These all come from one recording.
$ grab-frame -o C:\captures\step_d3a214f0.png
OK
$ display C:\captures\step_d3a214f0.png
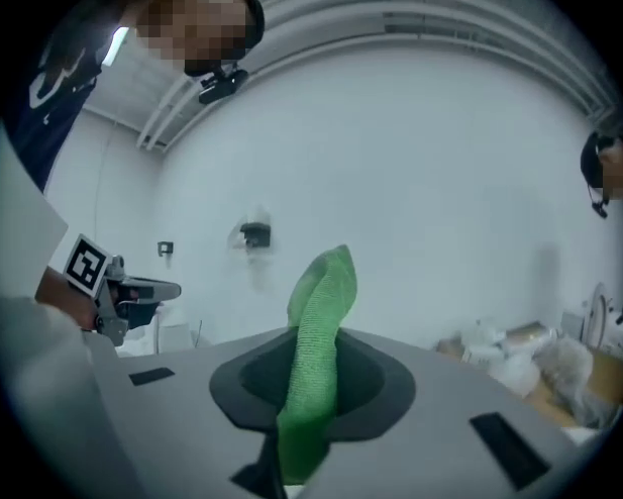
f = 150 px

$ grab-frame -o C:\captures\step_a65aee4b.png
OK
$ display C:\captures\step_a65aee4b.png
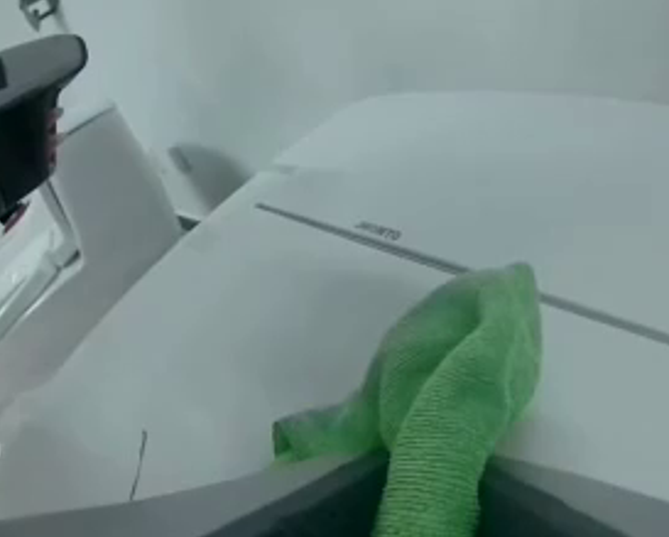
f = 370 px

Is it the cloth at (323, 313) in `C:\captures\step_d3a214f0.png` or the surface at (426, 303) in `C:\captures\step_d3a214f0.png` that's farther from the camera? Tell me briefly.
The surface at (426, 303) in `C:\captures\step_d3a214f0.png` is more distant.

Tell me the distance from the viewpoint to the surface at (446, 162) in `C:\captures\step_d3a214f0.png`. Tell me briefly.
Looks like 0.444m.

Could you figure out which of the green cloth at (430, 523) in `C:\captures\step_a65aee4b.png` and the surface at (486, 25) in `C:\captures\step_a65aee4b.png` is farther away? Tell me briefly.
The surface at (486, 25) in `C:\captures\step_a65aee4b.png` sits farther back.

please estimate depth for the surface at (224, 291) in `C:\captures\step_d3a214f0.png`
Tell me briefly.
0.856m.

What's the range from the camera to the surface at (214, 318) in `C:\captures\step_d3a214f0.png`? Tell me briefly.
Roughly 0.888m from the viewpoint.

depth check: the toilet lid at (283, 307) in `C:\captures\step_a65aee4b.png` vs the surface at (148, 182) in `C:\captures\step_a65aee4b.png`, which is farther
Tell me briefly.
The surface at (148, 182) in `C:\captures\step_a65aee4b.png` is further away.

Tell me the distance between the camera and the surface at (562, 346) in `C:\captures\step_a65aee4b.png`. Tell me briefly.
About 0.121m from the camera.

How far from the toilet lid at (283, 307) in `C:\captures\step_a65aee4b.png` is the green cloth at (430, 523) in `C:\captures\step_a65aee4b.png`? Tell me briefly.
Around 0.142m.

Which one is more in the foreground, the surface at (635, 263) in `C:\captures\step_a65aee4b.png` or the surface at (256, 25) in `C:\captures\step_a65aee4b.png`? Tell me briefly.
The surface at (635, 263) in `C:\captures\step_a65aee4b.png`, by the look of it.

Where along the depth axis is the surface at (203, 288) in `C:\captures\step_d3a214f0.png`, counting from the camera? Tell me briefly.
Around 0.954m.

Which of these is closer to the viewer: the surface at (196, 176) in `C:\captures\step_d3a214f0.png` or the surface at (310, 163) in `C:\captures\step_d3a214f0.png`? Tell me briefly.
It looks like the surface at (310, 163) in `C:\captures\step_d3a214f0.png` is nearer.

